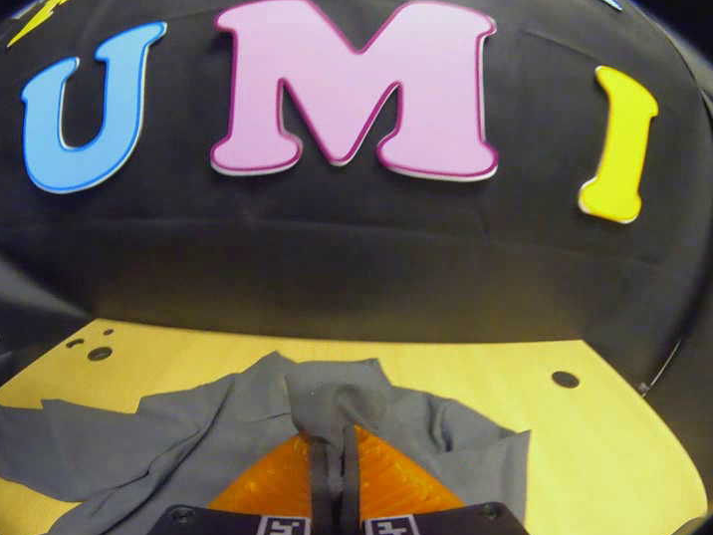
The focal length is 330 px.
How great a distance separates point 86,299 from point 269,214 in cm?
47.2

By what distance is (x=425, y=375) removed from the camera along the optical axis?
1.532 feet

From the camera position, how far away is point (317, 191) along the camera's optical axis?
38.9cm

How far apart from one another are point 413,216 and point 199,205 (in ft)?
0.95

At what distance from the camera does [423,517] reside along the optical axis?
0.06 meters

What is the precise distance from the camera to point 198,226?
1.341 feet

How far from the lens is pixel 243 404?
36.8cm

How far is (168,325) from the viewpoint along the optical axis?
520mm

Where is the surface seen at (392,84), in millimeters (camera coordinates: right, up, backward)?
(46, 244, -314)

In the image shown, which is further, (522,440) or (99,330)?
(99,330)

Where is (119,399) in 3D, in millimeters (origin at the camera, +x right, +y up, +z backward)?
(-349, -214, -337)

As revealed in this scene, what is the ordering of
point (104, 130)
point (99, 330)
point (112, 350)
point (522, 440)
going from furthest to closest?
1. point (99, 330)
2. point (112, 350)
3. point (104, 130)
4. point (522, 440)

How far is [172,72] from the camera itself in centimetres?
28.2

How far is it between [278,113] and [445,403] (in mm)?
461

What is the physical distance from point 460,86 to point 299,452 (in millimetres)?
422

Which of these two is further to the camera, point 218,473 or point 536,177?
point 536,177

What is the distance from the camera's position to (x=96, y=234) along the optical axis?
1.316 feet

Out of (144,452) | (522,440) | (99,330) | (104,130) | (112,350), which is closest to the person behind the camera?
(144,452)

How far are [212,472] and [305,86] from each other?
19.53 inches

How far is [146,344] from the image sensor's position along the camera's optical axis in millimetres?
487

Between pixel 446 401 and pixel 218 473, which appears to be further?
pixel 446 401

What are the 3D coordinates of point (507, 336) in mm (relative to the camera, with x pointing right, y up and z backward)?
(290, -141, -546)

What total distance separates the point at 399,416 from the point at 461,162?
0.37 metres
